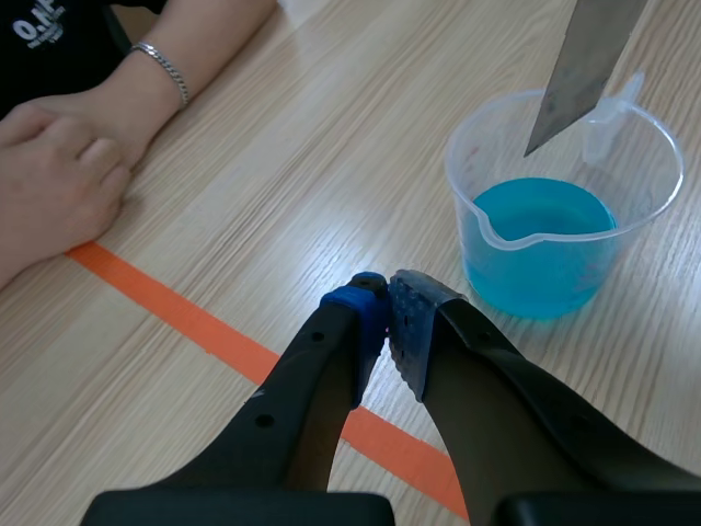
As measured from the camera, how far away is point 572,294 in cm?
20.6

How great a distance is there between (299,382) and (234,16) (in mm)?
472

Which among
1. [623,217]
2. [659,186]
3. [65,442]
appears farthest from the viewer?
[65,442]

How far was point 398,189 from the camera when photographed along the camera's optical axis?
30.6 cm

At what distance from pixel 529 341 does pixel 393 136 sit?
192mm

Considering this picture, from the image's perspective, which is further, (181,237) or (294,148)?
(294,148)

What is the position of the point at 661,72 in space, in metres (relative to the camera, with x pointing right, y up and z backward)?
(0.233, 0.151, -0.323)

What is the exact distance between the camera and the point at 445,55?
38.8 cm

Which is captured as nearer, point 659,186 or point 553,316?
point 659,186

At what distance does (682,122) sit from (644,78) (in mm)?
54

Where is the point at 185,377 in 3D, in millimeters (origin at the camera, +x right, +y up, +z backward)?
(-99, -62, -253)

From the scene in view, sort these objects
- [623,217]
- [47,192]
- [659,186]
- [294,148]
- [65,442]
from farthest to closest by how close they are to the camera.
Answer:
[294,148], [47,192], [65,442], [623,217], [659,186]

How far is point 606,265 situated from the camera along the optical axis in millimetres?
185

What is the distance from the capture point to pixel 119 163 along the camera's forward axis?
1.106 ft

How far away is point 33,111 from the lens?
0.31 metres

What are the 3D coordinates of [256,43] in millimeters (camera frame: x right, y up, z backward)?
(-105, 249, -464)

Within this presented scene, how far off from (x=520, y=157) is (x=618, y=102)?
2.13 inches

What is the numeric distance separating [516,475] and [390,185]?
0.26 meters

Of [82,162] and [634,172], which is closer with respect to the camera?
[634,172]

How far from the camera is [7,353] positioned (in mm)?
288

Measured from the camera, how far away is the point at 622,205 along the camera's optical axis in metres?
0.21

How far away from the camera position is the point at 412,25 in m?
0.43

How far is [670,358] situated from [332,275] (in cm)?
18.6
